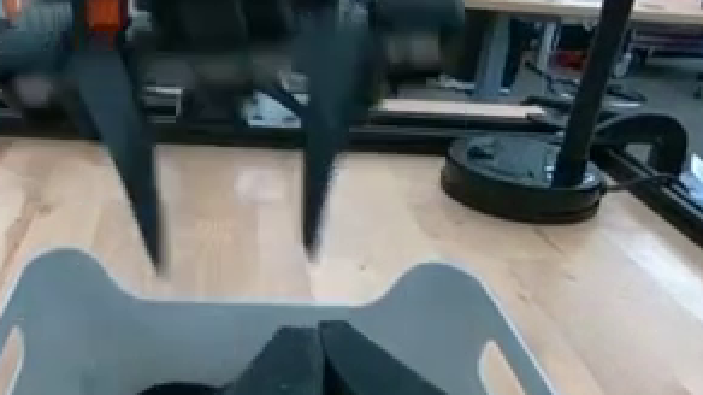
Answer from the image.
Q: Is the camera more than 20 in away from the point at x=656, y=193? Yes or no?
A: yes
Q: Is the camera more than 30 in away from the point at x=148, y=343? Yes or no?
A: no
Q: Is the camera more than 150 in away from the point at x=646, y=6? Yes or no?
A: no
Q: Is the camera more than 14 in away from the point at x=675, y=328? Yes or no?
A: yes
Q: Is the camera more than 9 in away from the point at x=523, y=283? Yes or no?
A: yes
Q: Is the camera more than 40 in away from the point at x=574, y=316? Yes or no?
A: no
